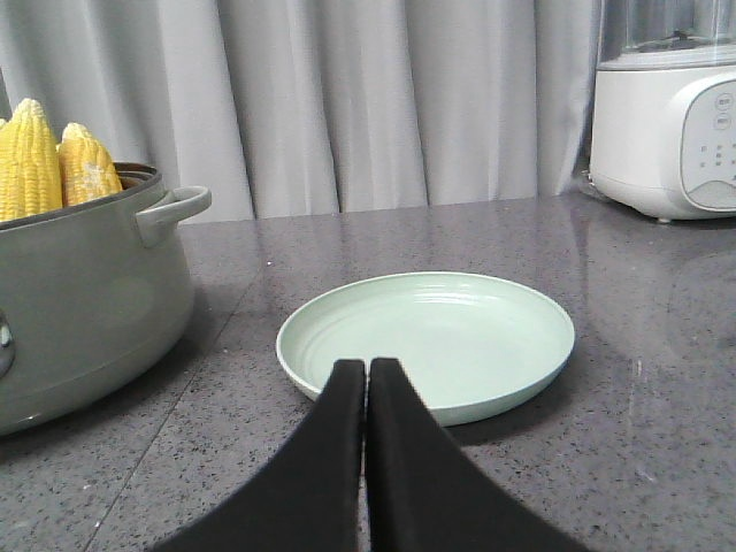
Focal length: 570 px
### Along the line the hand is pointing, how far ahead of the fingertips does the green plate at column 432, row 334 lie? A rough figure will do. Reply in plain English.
Around 0.27 m forward.

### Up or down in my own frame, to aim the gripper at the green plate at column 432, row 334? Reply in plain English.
Shift down.

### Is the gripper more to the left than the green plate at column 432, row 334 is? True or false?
True

